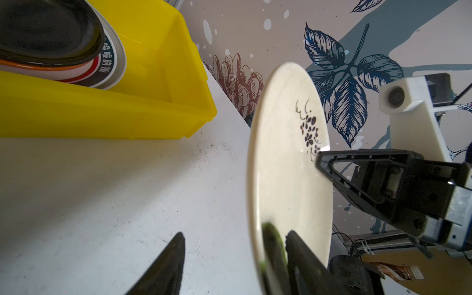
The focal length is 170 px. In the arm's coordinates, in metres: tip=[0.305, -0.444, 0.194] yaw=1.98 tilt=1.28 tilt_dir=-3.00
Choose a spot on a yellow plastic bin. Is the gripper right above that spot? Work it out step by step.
Yellow plastic bin: pixel (153, 64)
Where the gripper would land: (133, 271)
Offset right in the image ~ -0.088 m (measured parallel to the ground, though from here the point appears right of the landing spot)
Offset up in the image ~ 0.332 m
Image right, in the arm's axes = (cos(yaw), sin(yaw)) = (cos(1.98), sin(1.98)) = (-0.398, 0.917)
Image up, in the arm's axes = (-sin(yaw), cos(yaw)) = (-0.917, -0.398)
Move = offset right * image right + offset up * image up = -0.088 * (-0.398, 0.917) + 0.332 * (-0.917, -0.398) = (-0.269, -0.213) m
New position = tip + move = (0.305, -0.444) + (-0.269, -0.213) = (0.036, -0.657) m
Length of the move = sqrt((-0.269)**2 + (-0.213)**2) = 0.343 m
Lined up (within 0.02 m)? 0.343 >= 0.02, so no
